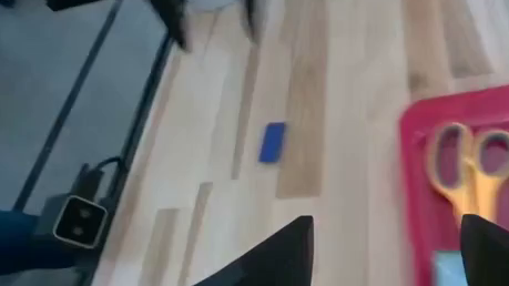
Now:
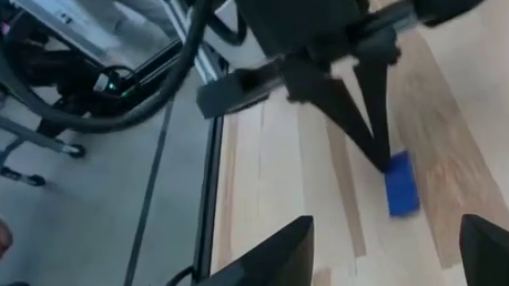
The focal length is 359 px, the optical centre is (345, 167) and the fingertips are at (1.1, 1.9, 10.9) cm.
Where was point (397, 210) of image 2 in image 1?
[264, 158]
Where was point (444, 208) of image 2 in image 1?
[290, 166]
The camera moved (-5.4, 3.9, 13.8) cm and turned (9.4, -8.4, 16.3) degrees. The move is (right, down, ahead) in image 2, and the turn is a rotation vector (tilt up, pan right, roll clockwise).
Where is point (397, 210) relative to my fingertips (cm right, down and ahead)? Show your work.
In image 1: (264, 158)
Lens distortion: small
Without the rotation = (264, 158) rotated by (-9.4, 8.4, -16.3) degrees = (326, 232)
Parallax in x = 326 − 397 = -71 px
Pixels from centre = 326 − 345 = -19 px
Depth = (focal length × move right − pixels from centre × move ahead) / parallax = (359 × (-5.4) − (-19) × 13.8) / (-71) = (-1938.6 − (-262.2)) / (-71) = -1676.4 / (-71) = 23.6 cm
Right of the camera = (x − centre x) × depth / focal length = (397 − 345) × 23.6 / 359 = 3.4 cm
Down from the camera = (y − centre y) × depth / focal length = (210 − 167) × 23.6 / 359 = 2.8 cm
From the fingertips = (right, down, depth) − fingertips = (3.4, 2.8, 23.6) − (1.1, 1.9, 10.9) = (2.3, 0.9, 12.7) cm
Would the fingertips close on that exact spot? no
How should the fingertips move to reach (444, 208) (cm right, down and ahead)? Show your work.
In image 1: (290, 166)
Lens distortion: small
Without the rotation = (290, 166) rotated by (-9.4, 8.4, -16.3) degrees = (352, 233)
Parallax in x = 352 − 444 = -92 px
Pixels from centre = 352 − 345 = 7 px
Depth = (focal length × move right − pixels from centre × move ahead) / parallax = (359 × (-5.4) − 7 × 13.8) / (-92) = (-1938.6 − 96.6) / (-92) = -2035.2 / (-92) = 22.1 cm
Right of the camera = (x − centre x) × depth / focal length = (444 − 345) × 22.1 / 359 = 6.1 cm
Down from the camera = (y − centre y) × depth / focal length = (208 − 167) × 22.1 / 359 = 2.5 cm
From the fingertips = (right, down, depth) − fingertips = (6.1, 2.5, 22.1) − (1.1, 1.9, 10.9) = (5.0, 0.6, 11.2) cm
Would the fingertips close on that exact spot? no
